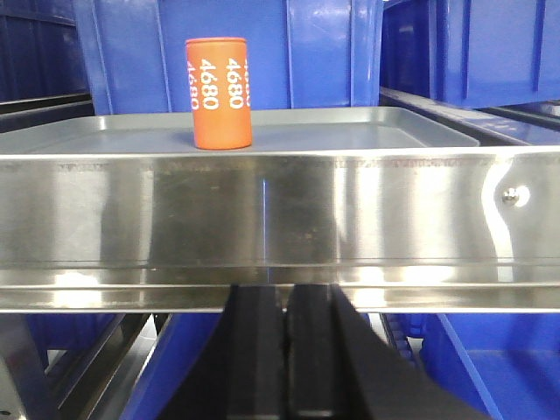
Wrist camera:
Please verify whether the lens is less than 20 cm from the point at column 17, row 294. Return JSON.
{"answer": false}
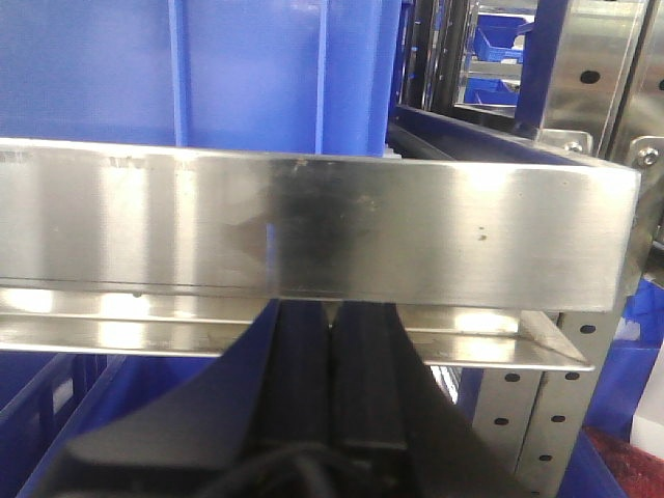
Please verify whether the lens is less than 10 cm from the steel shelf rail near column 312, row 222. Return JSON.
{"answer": false}
